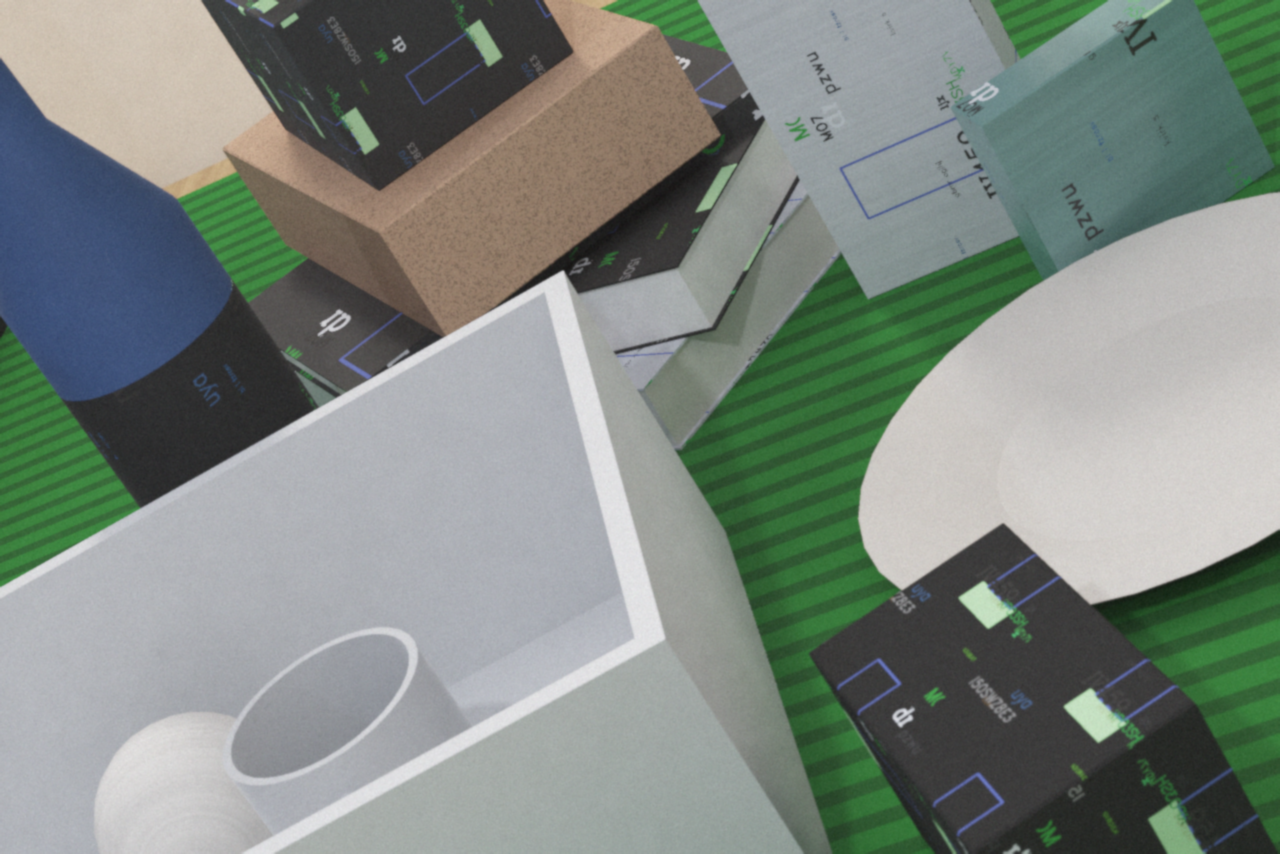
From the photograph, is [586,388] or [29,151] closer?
[586,388]

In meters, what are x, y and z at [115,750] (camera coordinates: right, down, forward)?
(-0.189, 0.117, 1.135)

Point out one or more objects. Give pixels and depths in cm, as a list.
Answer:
- box (1112, 130): 112.4 cm

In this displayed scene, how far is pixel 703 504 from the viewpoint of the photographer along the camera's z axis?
3.665ft

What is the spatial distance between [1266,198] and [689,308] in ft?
0.741

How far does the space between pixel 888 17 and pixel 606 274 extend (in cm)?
14.9

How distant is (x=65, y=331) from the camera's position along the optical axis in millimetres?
1109

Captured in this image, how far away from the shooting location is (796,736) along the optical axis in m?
1.008

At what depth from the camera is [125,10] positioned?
367.0cm

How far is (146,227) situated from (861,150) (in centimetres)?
27.3

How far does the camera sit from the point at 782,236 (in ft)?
4.104

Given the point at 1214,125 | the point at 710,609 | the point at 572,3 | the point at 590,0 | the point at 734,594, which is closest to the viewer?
the point at 710,609

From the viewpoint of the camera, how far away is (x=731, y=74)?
127.8 cm

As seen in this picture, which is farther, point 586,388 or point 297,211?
point 297,211

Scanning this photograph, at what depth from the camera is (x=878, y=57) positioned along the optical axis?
3.840ft

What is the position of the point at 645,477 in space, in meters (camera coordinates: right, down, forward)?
(0.002, 0.016, 0.999)

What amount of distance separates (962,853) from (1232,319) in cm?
31.6

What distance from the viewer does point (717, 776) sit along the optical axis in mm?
874
